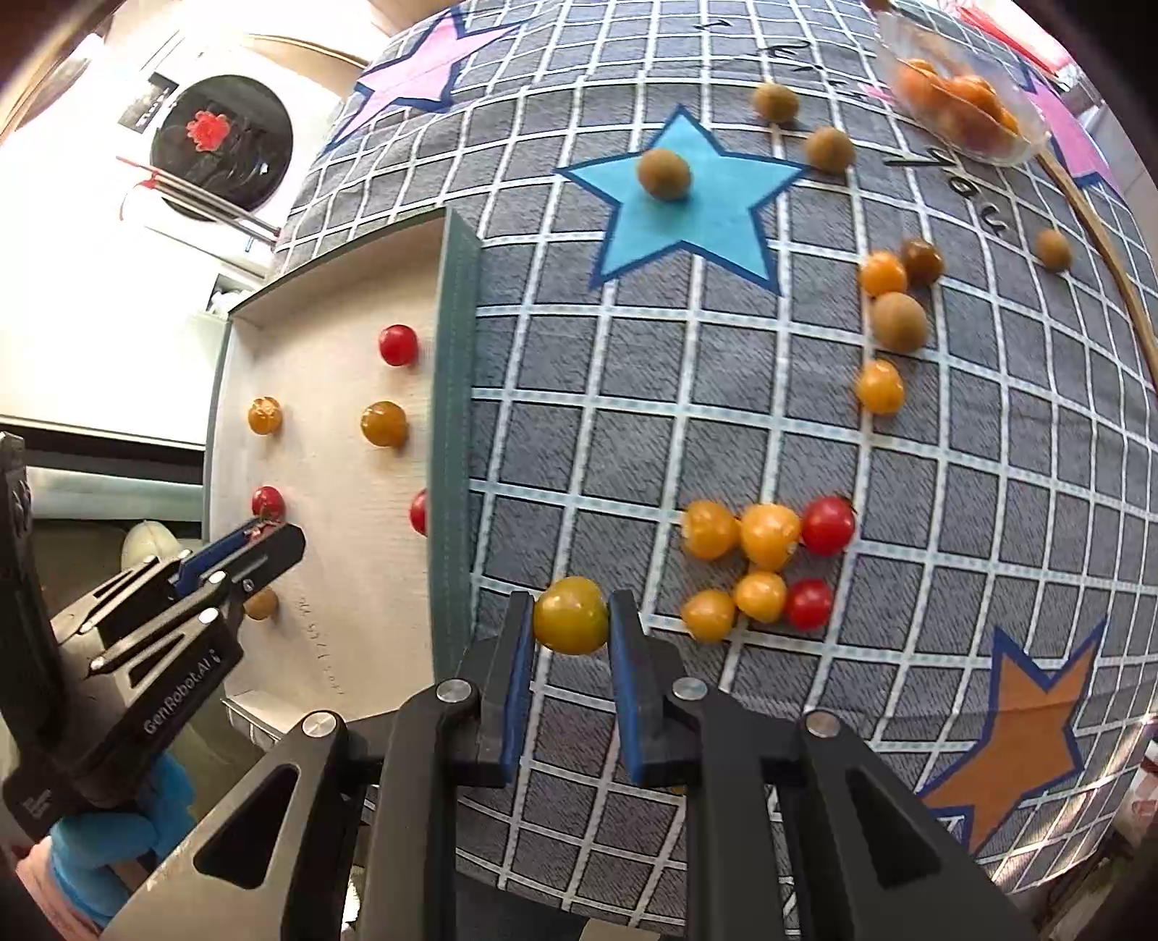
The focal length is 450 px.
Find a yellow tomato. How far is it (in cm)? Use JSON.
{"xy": [569, 612], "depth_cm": 11.1}
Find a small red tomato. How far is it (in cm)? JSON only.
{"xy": [826, 520], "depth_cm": 14.1}
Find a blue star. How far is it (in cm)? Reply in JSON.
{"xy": [713, 224], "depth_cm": 17.4}
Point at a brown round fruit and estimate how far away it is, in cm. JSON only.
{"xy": [898, 321], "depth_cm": 12.9}
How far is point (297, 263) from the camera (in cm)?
26.9
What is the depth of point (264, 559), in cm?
14.7
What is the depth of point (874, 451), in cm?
14.9
